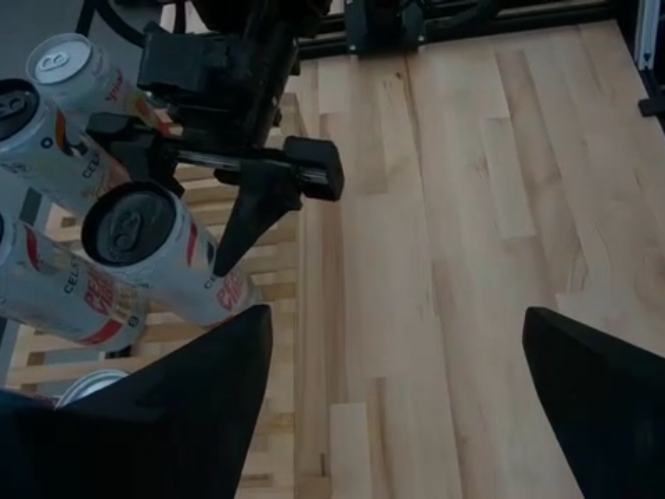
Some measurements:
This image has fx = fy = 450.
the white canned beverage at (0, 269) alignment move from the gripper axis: Left 8.4 inches / down 1.4 inches
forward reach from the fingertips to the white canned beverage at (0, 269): 5.0 inches
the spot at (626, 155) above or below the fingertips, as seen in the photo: Above
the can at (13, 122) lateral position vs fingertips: Left 9.6 inches
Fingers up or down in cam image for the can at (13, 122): Up
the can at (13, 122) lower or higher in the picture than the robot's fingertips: Higher
